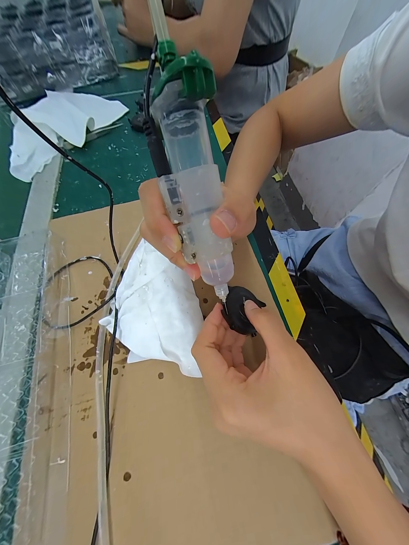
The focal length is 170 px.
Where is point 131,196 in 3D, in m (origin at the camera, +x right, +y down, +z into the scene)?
(-0.113, -0.117, 0.266)

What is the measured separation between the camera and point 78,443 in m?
0.152

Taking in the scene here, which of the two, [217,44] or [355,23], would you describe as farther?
[355,23]

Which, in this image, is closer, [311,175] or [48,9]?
[48,9]

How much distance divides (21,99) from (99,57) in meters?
0.207

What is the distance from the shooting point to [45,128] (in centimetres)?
30.4

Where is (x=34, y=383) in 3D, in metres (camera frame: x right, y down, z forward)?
(-0.164, 0.107, 0.167)

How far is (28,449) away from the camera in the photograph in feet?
0.490

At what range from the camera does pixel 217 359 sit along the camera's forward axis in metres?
0.119

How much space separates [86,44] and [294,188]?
3.656 ft

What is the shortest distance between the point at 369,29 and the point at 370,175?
0.491 metres

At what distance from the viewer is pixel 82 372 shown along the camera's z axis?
174 mm

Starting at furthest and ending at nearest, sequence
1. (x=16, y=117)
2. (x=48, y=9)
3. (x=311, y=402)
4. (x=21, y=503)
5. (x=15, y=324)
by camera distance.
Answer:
(x=48, y=9)
(x=16, y=117)
(x=15, y=324)
(x=21, y=503)
(x=311, y=402)

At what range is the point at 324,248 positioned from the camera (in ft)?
1.173

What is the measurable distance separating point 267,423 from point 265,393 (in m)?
0.015

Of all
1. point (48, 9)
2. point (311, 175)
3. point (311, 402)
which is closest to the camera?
point (311, 402)

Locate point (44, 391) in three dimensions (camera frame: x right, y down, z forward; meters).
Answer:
(-0.154, 0.114, 0.166)

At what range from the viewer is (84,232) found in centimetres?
24.0

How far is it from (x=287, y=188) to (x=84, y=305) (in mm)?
1278

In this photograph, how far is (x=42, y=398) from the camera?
0.164 metres

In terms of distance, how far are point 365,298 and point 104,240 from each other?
39.5 cm

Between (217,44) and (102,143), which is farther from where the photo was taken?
(217,44)

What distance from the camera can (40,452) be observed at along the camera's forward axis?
14.9cm
